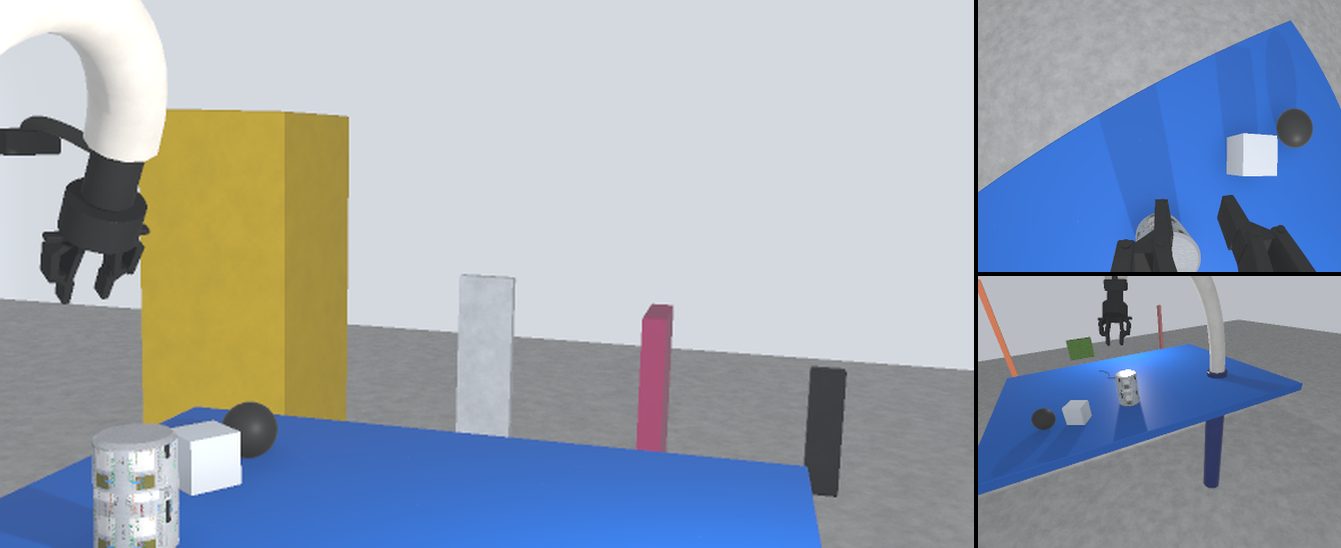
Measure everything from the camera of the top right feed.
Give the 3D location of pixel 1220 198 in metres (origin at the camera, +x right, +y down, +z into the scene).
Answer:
(0.098, 0.099, 0.362)

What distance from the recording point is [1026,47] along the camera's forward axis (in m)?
1.00

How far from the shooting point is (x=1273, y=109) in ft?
1.28

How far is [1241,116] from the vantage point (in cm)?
38.1

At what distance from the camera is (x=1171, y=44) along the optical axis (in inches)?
42.71

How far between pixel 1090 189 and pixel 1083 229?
64 millimetres

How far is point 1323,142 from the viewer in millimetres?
400

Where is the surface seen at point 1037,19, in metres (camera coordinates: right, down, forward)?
(-0.625, -0.628, 1.023)

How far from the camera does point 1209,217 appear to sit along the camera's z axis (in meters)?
0.36

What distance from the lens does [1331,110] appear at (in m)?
0.41

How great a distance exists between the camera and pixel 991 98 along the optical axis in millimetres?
950

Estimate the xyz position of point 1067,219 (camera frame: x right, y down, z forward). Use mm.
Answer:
(-141, 129, 330)

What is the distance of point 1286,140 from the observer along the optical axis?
13.60 inches
